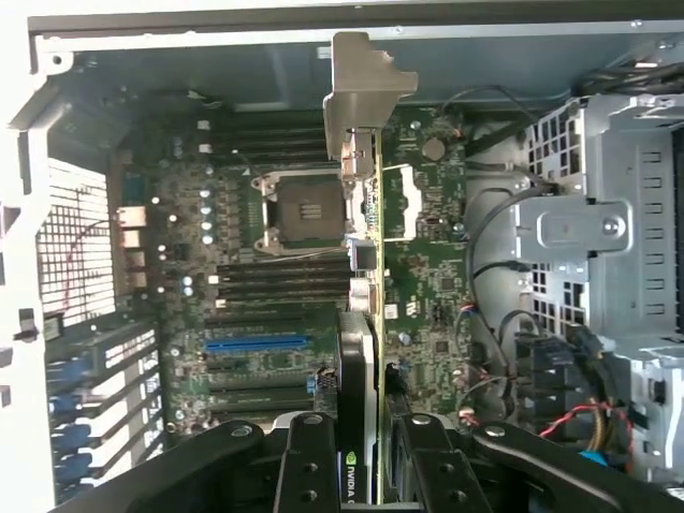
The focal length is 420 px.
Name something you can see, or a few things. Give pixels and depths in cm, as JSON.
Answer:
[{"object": "gpu", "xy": [363, 321], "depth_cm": 15.0}, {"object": "green motherboard", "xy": [255, 266], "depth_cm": 38.1}, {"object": "drive cage", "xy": [599, 215], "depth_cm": 31.3}]

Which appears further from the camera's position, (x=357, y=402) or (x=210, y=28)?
(x=210, y=28)

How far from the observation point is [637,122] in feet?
0.957

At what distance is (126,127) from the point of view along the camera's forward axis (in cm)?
32.8

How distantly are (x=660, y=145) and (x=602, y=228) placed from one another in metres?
0.075

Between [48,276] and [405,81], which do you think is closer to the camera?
[405,81]

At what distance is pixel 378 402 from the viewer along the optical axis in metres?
0.132

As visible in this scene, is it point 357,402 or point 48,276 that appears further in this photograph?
point 48,276

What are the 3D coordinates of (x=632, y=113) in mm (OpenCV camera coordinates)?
(186, -92, 268)

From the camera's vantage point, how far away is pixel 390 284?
1.258 ft

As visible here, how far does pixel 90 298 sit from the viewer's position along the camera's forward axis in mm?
309

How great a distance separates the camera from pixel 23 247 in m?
0.229

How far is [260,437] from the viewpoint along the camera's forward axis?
0.317 feet

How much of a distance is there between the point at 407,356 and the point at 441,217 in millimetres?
133

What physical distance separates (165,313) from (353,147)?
30.3 cm

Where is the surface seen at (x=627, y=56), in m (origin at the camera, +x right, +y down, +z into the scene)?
(0.199, -0.140, 0.294)

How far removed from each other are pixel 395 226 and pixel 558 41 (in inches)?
7.37

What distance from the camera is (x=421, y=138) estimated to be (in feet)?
1.269
